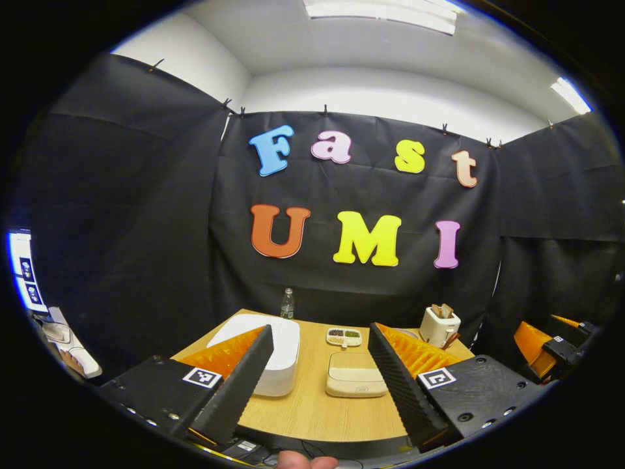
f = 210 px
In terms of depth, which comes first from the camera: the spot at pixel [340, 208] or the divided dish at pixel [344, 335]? the divided dish at pixel [344, 335]
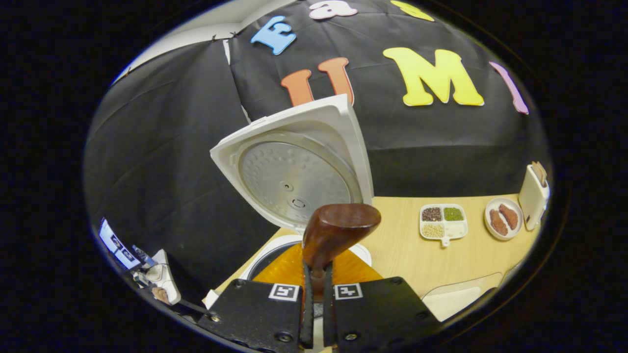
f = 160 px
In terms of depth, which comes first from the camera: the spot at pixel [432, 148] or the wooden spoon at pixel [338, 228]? the wooden spoon at pixel [338, 228]
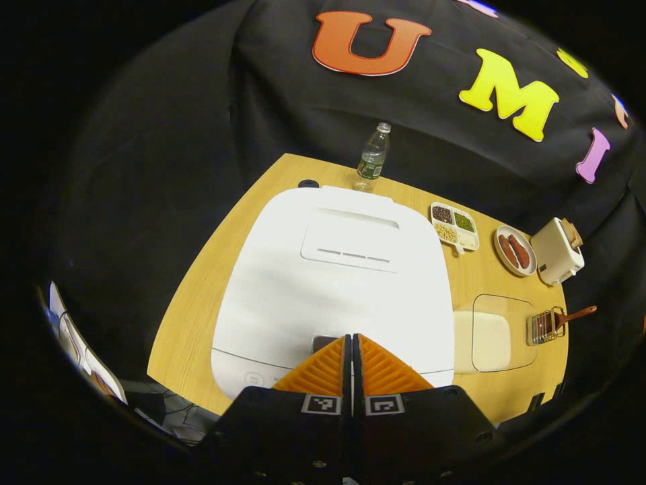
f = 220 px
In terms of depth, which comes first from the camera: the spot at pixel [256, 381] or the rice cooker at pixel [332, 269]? the spot at pixel [256, 381]
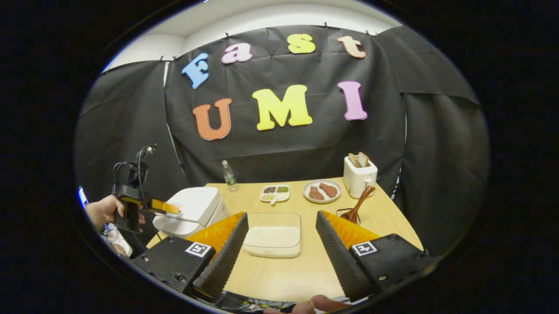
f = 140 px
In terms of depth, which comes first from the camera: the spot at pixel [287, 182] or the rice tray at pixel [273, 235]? the rice tray at pixel [273, 235]
